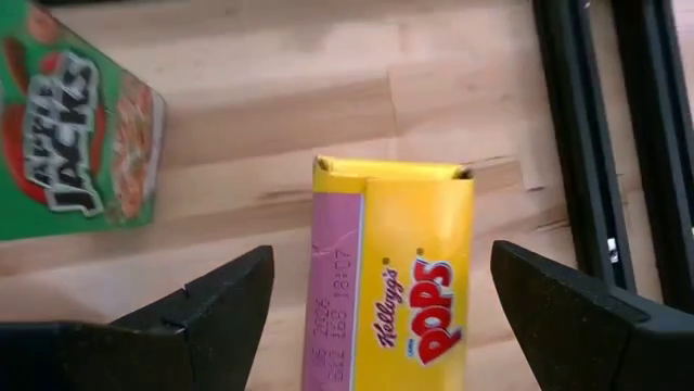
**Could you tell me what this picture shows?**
A gripper's dark fingers are on either side of a yellow Kellogg's Corn Pops box on a wooden surface, with a green Apple Jacks box nearby.

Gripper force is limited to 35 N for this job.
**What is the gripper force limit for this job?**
The gripper force limit is 35 N.

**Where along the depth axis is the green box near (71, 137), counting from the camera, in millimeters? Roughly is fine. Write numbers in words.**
one hundred twenty-eight millimetres

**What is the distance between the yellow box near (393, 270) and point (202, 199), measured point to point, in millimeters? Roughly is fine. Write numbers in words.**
one hundred fifty-four millimetres

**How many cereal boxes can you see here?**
Two boxes

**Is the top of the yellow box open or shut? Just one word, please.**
Shut

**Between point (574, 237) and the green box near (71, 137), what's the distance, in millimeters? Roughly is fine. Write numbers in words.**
two hundred sixty-eight millimetres

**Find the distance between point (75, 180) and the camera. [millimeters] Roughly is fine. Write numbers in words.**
one hundred thirty-one millimetres

